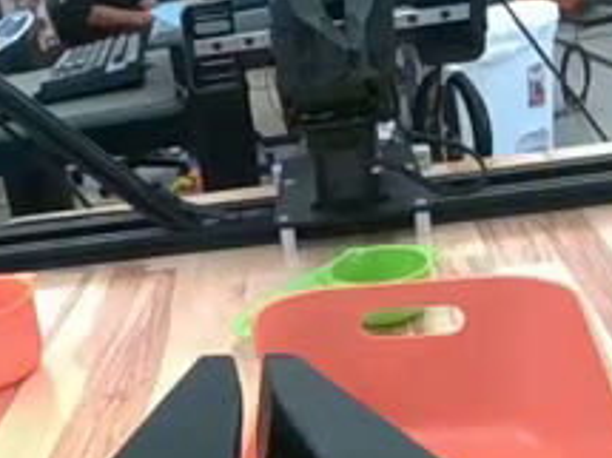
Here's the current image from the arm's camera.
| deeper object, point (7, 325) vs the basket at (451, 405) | Point (7, 325) |
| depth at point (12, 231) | 83.5 cm |
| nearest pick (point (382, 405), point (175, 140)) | Point (382, 405) |
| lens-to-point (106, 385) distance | 55.4 cm |
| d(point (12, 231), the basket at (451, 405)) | 52.0 cm |
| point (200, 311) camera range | 65.2 cm |
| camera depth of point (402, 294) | 44.8 cm |
